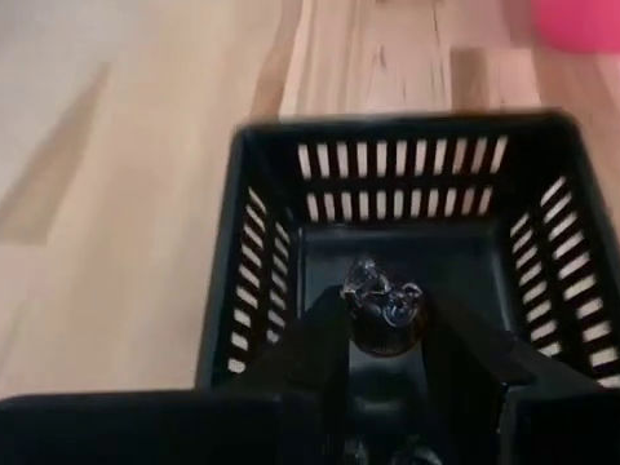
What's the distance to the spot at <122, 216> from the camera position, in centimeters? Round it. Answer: ~20 centimeters
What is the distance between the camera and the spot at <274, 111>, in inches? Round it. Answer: ~9 inches
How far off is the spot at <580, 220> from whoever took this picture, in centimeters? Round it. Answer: ~12 centimeters
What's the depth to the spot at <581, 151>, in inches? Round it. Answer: ~5 inches
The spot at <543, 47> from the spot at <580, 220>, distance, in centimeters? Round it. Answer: ~15 centimeters
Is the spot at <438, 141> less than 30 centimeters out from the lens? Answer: yes
